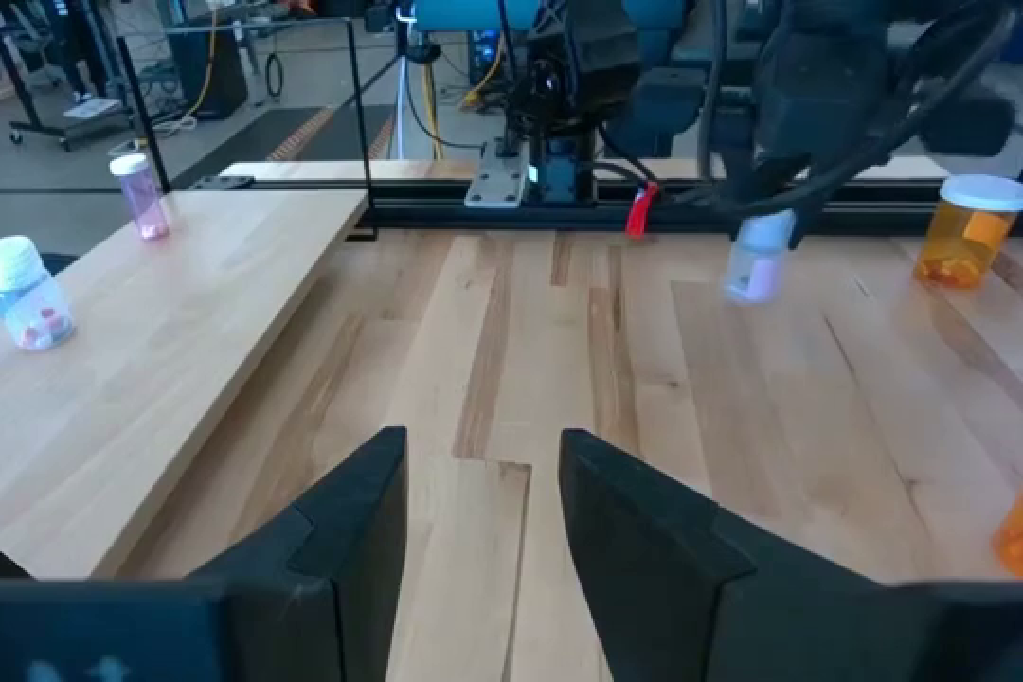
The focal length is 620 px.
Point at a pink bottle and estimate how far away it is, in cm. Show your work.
Pixel: (143, 196)
Opposite edges: (124, 153), (162, 235)
Apparent size = √((162 − 124)² + (235 − 153)²) = 90 px
True size ≈ 6.7 cm
Distance = focal length × true size ÷ apparent size = 620 × 6.7 ÷ 90 = 46.2 cm
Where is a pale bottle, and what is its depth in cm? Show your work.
Pixel: (758, 256)
Opposite edges: (731, 248), (783, 261)
Apparent size = √((783 − 731)² + (261 − 248)²) = 54 px
True size ≈ 3.3 cm
Distance = focal length × true size ÷ apparent size = 620 × 3.3 ÷ 54 = 37.9 cm
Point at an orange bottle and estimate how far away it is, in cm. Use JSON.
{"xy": [970, 230], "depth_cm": 40.0}
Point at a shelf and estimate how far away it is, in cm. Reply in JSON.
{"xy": [179, 360], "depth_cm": 34.6}
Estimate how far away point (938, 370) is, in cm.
35.1
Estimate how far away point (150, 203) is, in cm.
47.5
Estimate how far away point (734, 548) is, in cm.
6.4
